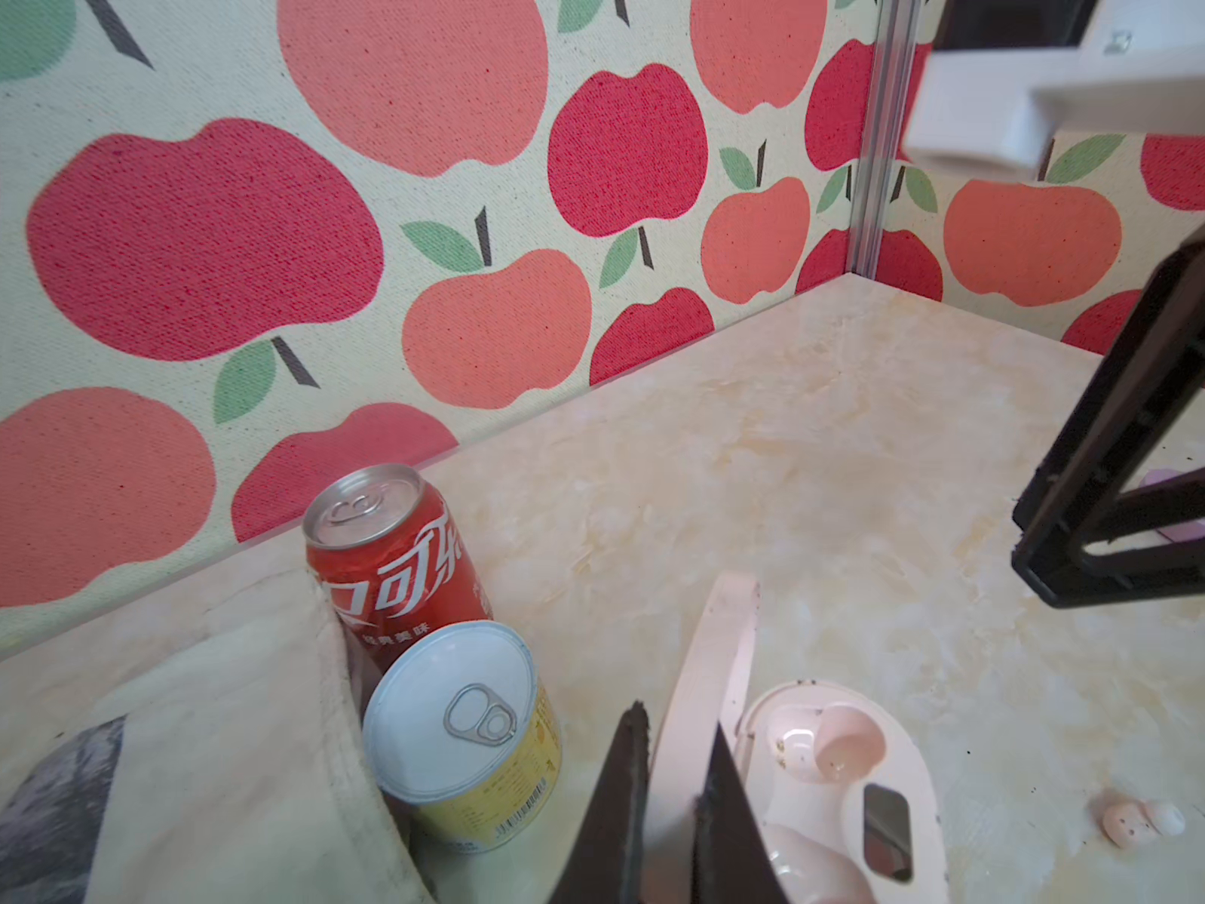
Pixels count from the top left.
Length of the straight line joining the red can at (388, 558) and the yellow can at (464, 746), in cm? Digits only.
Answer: 8.4
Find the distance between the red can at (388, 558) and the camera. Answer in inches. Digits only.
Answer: 9.1
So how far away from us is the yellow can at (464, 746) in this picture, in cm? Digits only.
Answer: 21.1
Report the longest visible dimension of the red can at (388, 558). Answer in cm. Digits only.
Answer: 8.5
